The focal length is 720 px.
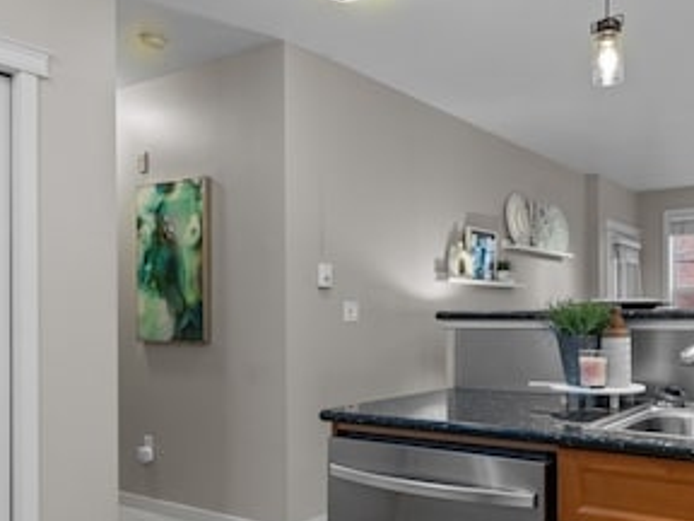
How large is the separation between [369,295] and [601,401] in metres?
2.40

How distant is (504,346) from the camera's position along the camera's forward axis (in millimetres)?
2279

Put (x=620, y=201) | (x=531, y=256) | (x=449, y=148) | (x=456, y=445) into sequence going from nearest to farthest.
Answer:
1. (x=456, y=445)
2. (x=449, y=148)
3. (x=531, y=256)
4. (x=620, y=201)

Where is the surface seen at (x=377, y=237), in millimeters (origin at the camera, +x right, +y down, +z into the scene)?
(198, -125, 4258)

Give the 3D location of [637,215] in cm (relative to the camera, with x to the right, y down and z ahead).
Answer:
(325, -49, 771)

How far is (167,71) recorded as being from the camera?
14.1 ft

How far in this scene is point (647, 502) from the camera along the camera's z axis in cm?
129

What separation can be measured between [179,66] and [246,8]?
945 millimetres

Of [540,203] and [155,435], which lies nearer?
[155,435]

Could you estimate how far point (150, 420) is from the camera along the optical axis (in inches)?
165

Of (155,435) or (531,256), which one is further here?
(531,256)

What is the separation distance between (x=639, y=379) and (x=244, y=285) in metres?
2.29

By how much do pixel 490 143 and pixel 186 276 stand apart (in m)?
2.58

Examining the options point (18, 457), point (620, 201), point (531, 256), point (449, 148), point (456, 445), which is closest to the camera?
point (456, 445)

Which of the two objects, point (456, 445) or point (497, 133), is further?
point (497, 133)

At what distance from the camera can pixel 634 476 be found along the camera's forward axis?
1307 millimetres

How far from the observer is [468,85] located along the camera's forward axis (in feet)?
14.4

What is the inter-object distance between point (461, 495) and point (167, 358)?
2935mm

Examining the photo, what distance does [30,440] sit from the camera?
263 centimetres

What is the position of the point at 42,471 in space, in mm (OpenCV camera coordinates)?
(-1072, 763, 2663)

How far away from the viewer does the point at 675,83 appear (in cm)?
421

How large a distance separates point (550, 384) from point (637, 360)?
0.86 ft

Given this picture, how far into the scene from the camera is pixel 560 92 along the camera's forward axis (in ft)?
14.7
